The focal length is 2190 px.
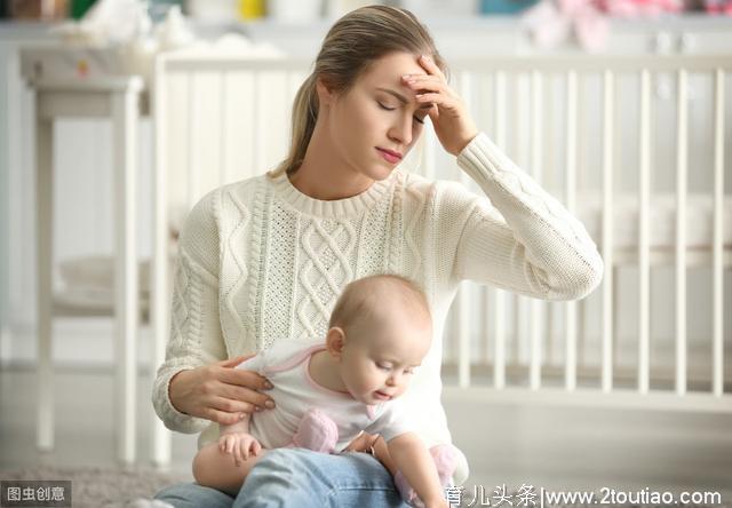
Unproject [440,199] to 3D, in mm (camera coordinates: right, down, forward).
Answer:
(98, -71, 2859)

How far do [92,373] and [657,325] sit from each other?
189 centimetres

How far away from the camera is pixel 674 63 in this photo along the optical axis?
168 inches

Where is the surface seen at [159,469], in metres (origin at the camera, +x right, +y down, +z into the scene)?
(-0.45, 0.47, 4.73)

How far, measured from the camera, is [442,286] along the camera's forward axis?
2862mm

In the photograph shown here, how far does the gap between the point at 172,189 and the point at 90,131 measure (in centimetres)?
205

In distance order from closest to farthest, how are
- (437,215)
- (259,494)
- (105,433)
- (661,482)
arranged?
1. (259,494)
2. (437,215)
3. (661,482)
4. (105,433)

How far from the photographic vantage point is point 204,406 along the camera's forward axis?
2.61m

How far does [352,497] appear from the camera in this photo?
2466 mm

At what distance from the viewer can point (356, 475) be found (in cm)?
248

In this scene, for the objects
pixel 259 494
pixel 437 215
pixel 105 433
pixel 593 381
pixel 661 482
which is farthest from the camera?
pixel 593 381

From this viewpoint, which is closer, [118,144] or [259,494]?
[259,494]

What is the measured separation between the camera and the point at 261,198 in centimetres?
295

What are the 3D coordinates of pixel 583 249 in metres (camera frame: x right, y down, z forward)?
(0.27, 0.00, 2.69)

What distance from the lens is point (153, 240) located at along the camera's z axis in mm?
4740

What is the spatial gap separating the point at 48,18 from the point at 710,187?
257 centimetres

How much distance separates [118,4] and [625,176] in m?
1.89

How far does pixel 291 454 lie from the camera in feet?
7.86

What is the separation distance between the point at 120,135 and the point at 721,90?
1.36 metres

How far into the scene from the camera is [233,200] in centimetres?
295

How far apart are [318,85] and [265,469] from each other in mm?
649

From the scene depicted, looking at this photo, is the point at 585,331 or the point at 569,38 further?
the point at 569,38

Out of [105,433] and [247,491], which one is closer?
[247,491]
